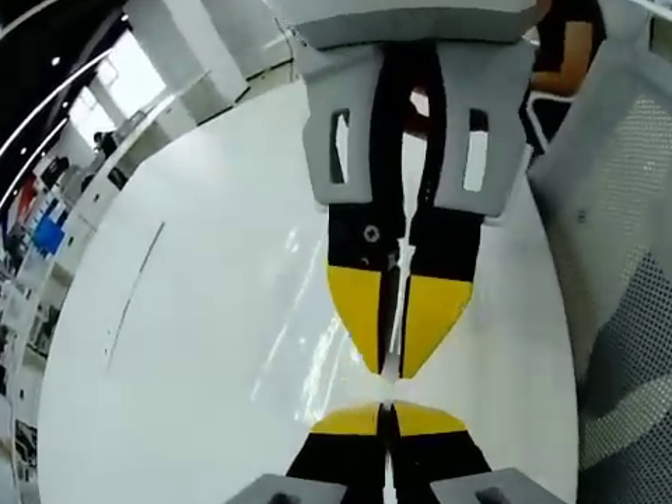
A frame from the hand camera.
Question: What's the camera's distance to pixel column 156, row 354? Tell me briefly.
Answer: The distance between the lens and pixel column 156, row 354 is 12.3 inches.

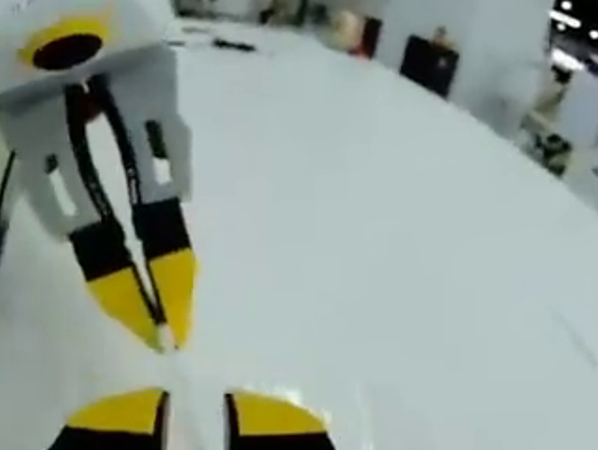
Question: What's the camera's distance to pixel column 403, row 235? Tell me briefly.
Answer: The distance between the lens and pixel column 403, row 235 is 18.1 inches.

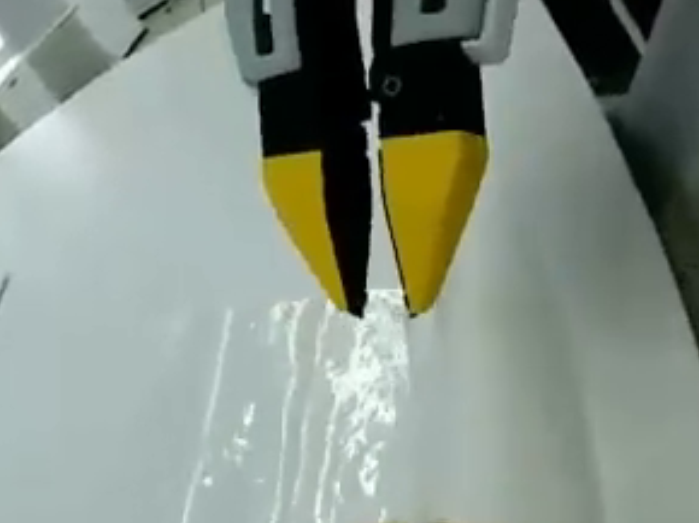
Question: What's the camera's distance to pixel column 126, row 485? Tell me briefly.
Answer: The distance between the lens and pixel column 126, row 485 is 9.7 inches.

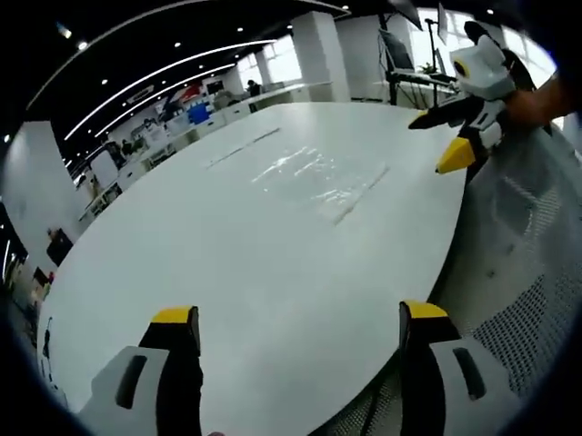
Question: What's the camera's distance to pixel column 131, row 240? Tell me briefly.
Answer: The distance between the lens and pixel column 131, row 240 is 13.5 inches.

